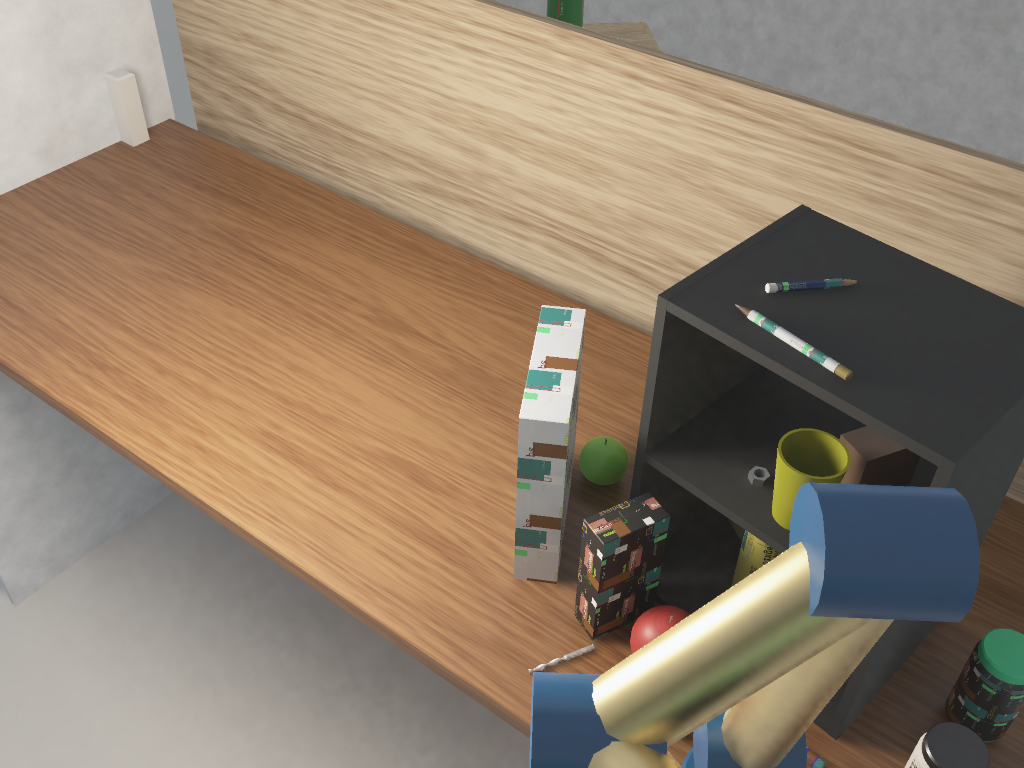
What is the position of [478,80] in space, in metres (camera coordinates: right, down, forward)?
(-0.055, -0.494, 1.684)

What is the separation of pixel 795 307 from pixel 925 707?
499mm

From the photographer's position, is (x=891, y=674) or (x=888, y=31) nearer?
(x=891, y=674)

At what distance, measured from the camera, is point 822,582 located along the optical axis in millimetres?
616

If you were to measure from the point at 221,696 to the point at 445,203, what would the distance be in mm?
1160

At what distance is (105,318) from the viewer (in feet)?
5.412

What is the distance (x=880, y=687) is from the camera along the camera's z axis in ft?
3.802

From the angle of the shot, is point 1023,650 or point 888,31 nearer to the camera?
point 1023,650

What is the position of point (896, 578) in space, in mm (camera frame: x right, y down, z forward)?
(228, 115, 613)

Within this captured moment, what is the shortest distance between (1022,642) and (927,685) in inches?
5.50

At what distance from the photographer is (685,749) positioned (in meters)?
1.109

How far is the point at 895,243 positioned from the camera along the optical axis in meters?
1.384

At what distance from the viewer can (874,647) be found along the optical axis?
1.008m

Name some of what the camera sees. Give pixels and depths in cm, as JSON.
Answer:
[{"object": "cup", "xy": [809, 460], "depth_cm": 105.6}, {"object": "pencil", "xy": [808, 285], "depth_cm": 100.9}]

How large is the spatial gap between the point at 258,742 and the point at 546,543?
3.947 ft

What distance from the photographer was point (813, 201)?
142.6 cm

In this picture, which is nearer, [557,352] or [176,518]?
[557,352]

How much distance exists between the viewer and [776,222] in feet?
3.628
